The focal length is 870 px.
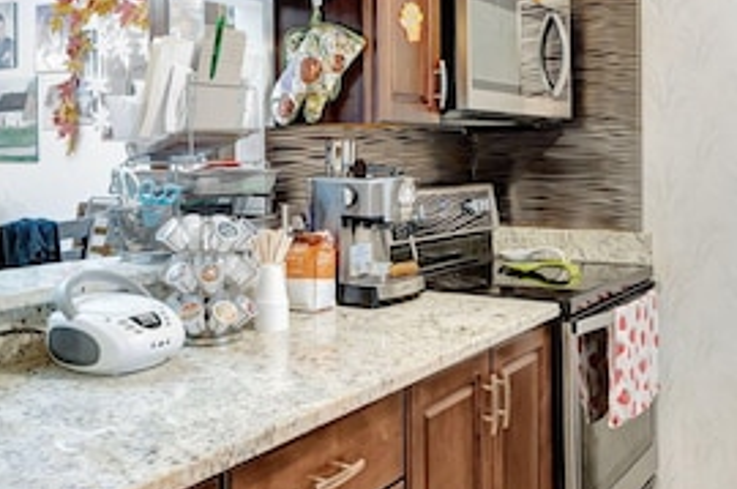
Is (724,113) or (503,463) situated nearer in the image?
(503,463)

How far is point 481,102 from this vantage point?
2.34m

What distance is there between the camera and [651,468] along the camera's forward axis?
9.27ft

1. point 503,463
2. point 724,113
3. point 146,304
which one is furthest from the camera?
point 724,113

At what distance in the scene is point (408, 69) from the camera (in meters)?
2.19

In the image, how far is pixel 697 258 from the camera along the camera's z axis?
2789 mm

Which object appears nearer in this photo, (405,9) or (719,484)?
(405,9)

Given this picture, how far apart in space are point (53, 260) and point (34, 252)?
5 centimetres

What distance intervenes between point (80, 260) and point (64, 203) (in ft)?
0.45

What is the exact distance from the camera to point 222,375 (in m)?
1.55

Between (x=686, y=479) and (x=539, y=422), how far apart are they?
1045mm

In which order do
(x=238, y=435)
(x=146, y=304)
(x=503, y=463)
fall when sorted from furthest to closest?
(x=503, y=463), (x=146, y=304), (x=238, y=435)

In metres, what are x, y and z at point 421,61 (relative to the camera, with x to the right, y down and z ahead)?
(0.14, -0.48, 2.24)

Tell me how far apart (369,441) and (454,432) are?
30cm

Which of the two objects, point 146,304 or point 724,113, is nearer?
point 146,304

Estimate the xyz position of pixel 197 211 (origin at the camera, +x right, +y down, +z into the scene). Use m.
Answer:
(-0.40, -0.08, 2.04)

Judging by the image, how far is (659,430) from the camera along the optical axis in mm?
2926

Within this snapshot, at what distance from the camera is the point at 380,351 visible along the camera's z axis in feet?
5.63

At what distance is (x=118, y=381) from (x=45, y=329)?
0.82ft

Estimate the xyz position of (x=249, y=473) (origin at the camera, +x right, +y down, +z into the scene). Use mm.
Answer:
(-164, 314, 1262)

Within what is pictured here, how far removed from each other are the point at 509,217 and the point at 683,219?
1.99 feet

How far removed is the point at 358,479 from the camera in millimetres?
1506

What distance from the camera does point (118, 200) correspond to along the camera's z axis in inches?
75.7
